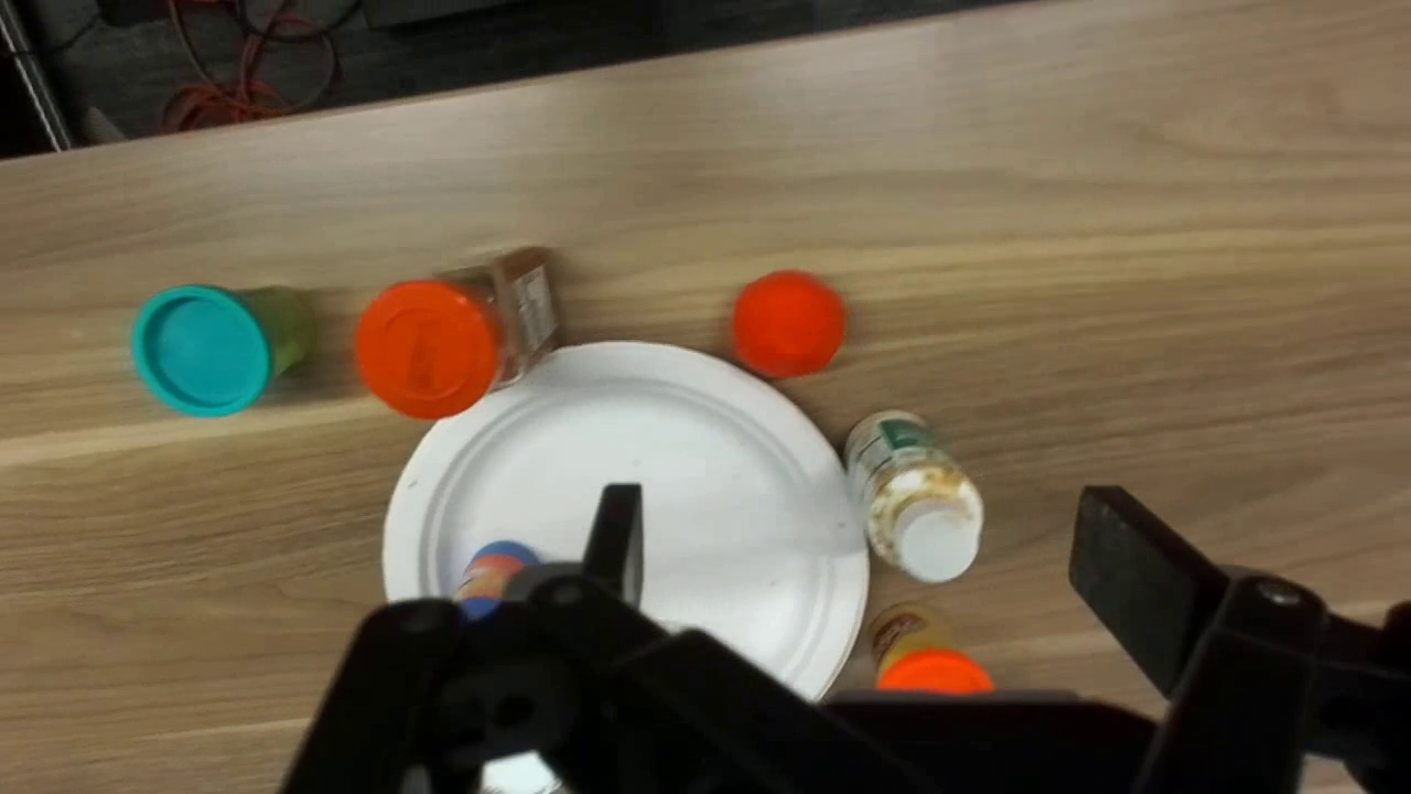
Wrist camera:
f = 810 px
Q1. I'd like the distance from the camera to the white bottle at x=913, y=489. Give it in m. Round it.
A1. 0.29 m

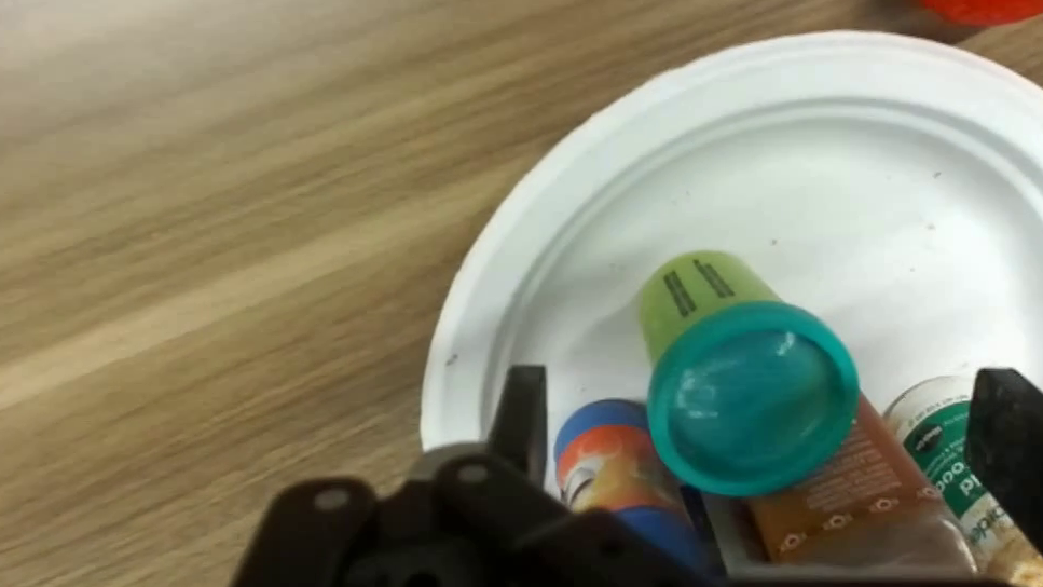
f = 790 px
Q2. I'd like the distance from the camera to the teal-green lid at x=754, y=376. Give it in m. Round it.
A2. 0.19 m

